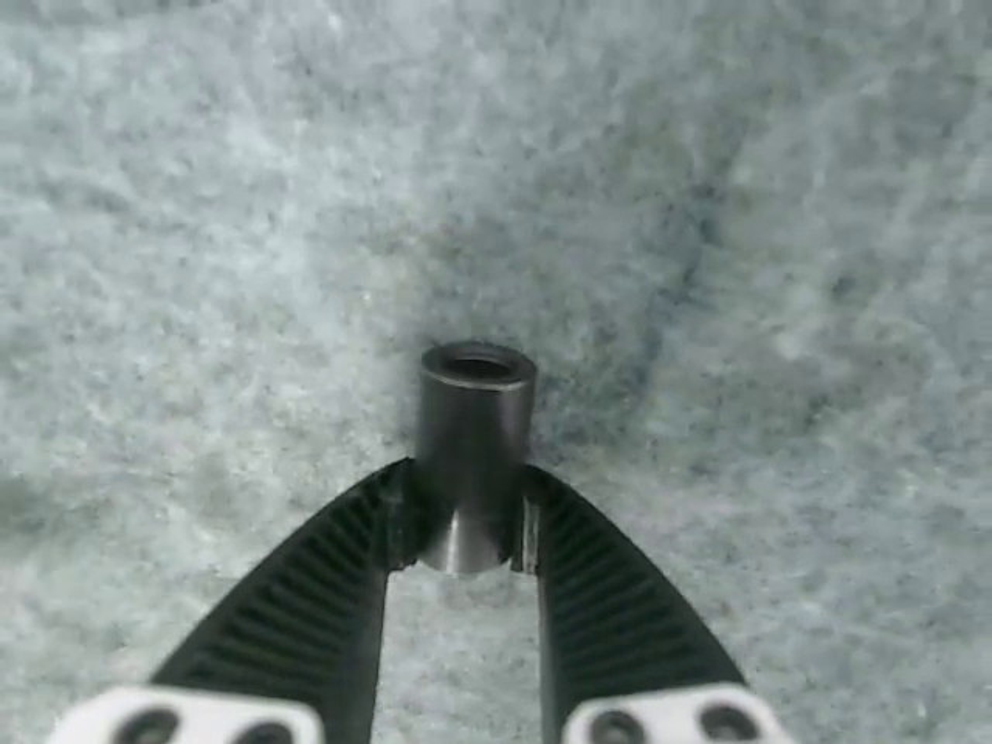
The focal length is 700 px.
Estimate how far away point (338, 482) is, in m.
0.130
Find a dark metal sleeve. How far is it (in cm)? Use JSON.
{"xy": [476, 386], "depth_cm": 10.2}
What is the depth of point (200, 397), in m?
0.125
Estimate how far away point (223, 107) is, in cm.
10.8
